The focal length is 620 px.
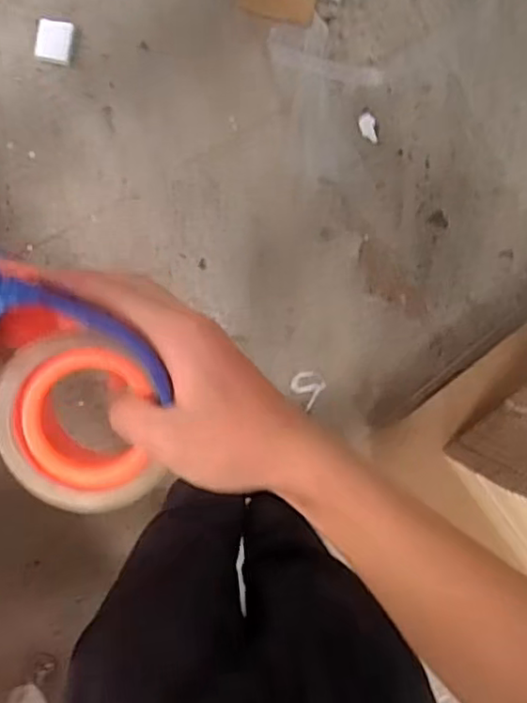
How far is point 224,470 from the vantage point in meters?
0.305

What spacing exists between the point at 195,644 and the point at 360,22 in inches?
44.83

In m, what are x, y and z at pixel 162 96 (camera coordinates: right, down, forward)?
(-0.196, -0.497, 1.197)

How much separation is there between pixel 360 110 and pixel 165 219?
0.444m

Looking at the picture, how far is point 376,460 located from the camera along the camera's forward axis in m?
1.149

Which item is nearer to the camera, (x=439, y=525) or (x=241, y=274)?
(x=439, y=525)

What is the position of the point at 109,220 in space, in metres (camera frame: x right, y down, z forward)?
(-0.302, -0.257, 1.208)

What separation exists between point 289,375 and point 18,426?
100.5cm

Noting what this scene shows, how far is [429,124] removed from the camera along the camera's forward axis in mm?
1254

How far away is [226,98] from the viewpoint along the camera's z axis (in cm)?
120.6

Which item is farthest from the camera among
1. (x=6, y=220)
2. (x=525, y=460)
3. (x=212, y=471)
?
(x=6, y=220)

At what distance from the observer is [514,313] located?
1.329 meters

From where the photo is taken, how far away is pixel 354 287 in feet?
4.205

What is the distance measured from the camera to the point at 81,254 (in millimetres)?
1209

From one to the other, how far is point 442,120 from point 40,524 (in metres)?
1.172

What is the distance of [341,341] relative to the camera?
129.3 cm

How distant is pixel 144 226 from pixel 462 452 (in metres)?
0.735

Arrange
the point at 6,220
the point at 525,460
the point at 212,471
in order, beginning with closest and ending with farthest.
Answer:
the point at 212,471
the point at 525,460
the point at 6,220

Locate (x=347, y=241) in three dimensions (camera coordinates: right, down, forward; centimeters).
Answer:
(17.0, -22.6, 126.6)

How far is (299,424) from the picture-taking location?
1.039ft

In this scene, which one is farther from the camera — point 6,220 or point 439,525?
point 6,220

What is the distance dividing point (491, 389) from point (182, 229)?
66.6 centimetres

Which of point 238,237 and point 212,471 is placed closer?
point 212,471
